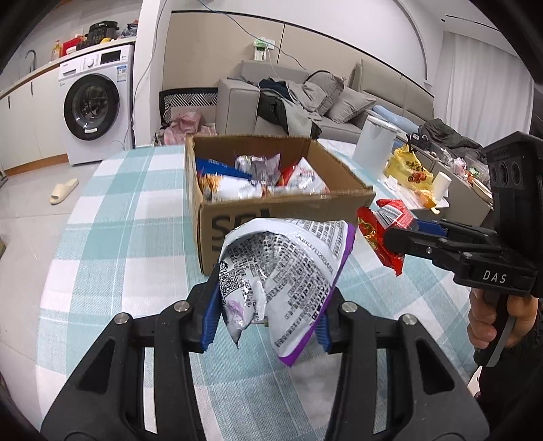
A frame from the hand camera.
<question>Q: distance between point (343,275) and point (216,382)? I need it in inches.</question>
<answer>It's about 7.8 in.</answer>
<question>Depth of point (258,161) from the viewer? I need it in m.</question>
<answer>Looks like 0.270 m.</answer>
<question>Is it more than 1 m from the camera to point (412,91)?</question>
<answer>Yes.</answer>
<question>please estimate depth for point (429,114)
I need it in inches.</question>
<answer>Its depth is about 92.0 in.</answer>
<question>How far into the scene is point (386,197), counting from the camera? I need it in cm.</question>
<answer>Depth: 44.9 cm.</answer>
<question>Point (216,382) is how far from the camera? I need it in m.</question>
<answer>0.133 m from the camera.</answer>
